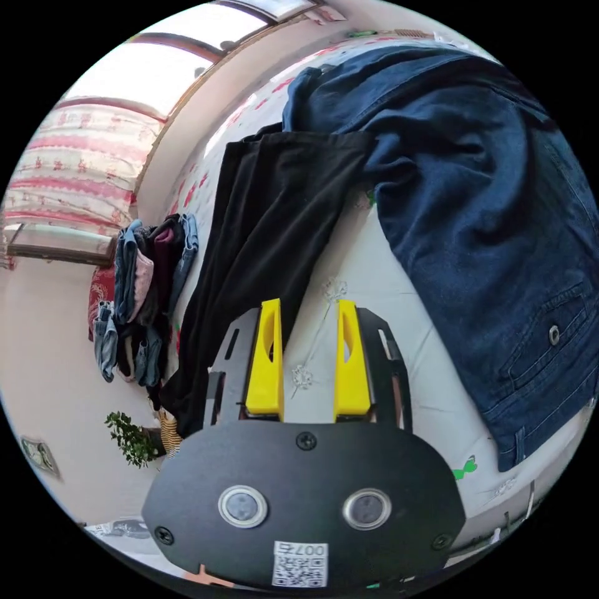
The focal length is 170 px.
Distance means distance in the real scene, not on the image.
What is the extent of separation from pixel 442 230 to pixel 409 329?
0.099 meters

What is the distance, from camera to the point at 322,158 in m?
0.195

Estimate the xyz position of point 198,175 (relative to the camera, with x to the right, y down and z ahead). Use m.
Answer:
(-0.549, -0.688, 0.675)

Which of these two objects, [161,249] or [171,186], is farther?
[171,186]

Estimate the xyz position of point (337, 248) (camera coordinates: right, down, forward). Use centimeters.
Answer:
(4.3, -6.8, 19.8)

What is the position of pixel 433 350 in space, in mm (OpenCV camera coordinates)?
(121, 40, 130)

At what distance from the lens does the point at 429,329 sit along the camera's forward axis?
0.134 m

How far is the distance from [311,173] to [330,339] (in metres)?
0.228

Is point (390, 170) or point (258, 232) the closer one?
point (390, 170)

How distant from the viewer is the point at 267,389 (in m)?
0.066

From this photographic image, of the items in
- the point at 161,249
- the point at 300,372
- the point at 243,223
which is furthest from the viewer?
the point at 161,249

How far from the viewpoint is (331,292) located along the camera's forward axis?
0.653 feet

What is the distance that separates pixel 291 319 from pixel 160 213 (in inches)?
70.78

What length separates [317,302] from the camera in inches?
8.21

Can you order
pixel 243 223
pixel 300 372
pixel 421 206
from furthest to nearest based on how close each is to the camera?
1. pixel 243 223
2. pixel 300 372
3. pixel 421 206

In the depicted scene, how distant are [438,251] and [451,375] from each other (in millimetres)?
112

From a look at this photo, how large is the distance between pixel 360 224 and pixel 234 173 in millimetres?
313

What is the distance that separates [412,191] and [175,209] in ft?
4.324

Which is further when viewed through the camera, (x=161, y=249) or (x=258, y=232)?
(x=161, y=249)

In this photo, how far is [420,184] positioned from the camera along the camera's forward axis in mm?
128

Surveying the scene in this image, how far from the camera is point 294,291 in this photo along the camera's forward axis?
217 mm

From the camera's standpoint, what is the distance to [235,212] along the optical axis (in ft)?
0.944

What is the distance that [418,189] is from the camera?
13.0 centimetres
